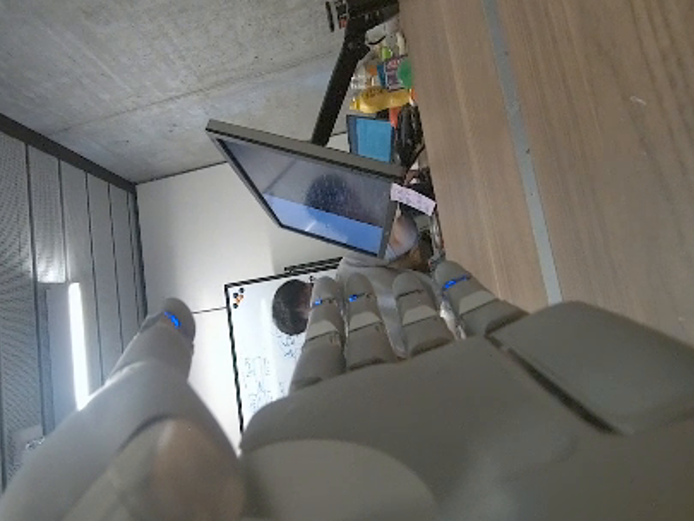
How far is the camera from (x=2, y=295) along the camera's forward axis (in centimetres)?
130.7

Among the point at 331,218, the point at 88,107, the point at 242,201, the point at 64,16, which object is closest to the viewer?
the point at 331,218

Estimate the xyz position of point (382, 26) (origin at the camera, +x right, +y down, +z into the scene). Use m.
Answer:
(0.103, -0.699, 1.298)

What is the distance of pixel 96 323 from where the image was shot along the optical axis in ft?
6.00

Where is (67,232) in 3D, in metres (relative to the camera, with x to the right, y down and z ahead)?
(-1.434, -0.135, 1.724)

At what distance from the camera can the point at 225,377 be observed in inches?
88.17

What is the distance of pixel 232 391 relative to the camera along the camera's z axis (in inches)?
87.72

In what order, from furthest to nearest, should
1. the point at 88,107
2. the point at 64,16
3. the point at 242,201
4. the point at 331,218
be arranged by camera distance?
the point at 242,201
the point at 88,107
the point at 64,16
the point at 331,218

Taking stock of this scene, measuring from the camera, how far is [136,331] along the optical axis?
2.16 meters

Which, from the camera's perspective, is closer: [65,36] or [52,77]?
[65,36]

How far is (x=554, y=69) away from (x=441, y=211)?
0.29 meters

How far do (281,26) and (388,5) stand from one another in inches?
34.29

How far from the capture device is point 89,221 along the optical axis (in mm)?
1893

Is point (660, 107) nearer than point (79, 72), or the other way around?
point (660, 107)

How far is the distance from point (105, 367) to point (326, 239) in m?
1.50

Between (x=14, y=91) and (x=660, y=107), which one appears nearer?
(x=660, y=107)

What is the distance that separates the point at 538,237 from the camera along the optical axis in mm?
280

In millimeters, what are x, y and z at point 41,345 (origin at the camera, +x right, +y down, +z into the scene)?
(-1354, 348, 1460)

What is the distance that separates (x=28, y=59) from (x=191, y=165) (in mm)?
1144

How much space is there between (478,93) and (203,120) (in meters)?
1.85

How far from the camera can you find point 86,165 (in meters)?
1.94

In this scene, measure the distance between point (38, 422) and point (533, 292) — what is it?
1896mm

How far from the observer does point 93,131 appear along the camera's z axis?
172.6 centimetres
